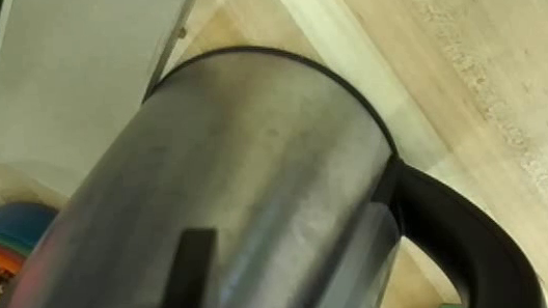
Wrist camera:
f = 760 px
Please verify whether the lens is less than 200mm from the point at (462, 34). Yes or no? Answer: no
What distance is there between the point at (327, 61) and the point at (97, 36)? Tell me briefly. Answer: My estimate is 119mm.
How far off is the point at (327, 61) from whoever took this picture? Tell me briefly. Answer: 381mm or so.
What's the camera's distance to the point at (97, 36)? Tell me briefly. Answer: I'd say 395mm.
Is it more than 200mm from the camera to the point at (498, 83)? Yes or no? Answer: yes
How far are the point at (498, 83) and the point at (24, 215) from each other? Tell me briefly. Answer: The distance is about 293mm.
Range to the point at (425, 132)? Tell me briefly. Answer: 384mm from the camera.
